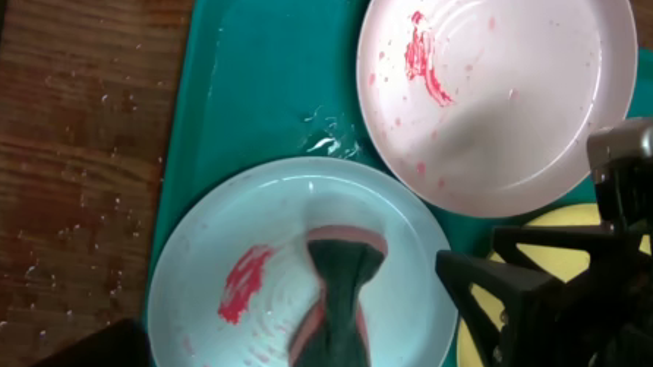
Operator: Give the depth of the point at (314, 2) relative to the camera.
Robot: about 11 inches
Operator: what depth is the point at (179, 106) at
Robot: about 11 inches
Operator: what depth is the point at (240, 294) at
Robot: about 12 inches
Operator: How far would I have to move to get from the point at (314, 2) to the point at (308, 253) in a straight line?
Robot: about 6 inches
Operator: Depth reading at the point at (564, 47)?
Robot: about 12 inches
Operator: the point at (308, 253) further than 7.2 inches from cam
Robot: yes
